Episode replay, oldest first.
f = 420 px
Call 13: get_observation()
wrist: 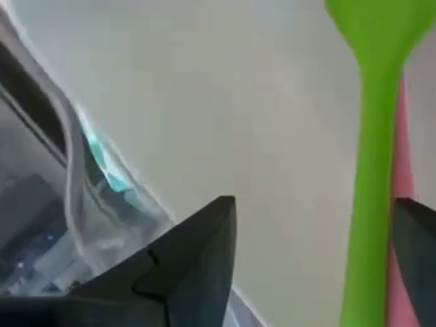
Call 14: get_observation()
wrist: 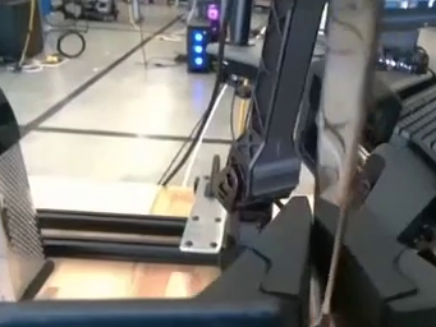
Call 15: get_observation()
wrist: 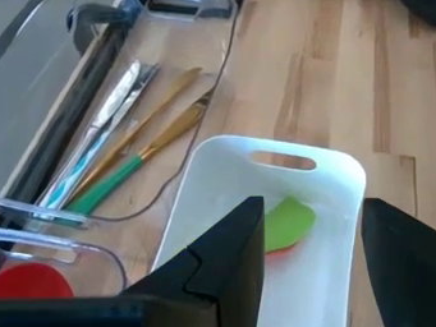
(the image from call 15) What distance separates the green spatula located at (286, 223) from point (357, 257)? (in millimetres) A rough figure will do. 70
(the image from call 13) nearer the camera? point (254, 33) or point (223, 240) point (223, 240)
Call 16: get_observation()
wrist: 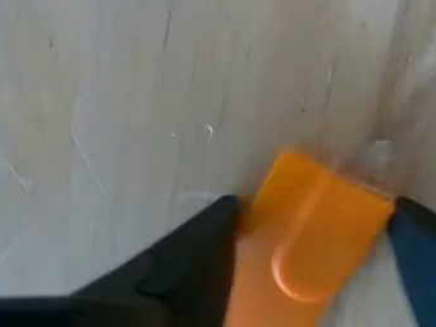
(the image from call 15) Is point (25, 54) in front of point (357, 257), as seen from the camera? No.
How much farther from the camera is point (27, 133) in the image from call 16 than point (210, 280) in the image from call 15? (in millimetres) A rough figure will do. 54
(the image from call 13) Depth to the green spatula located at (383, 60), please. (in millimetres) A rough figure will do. 103
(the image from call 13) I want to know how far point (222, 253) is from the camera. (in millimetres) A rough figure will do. 91
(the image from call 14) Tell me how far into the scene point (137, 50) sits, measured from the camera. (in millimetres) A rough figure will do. 4626
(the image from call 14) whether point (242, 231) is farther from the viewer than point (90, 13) No.
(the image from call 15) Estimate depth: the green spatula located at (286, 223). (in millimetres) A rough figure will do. 353
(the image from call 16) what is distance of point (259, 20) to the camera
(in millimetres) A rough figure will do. 96
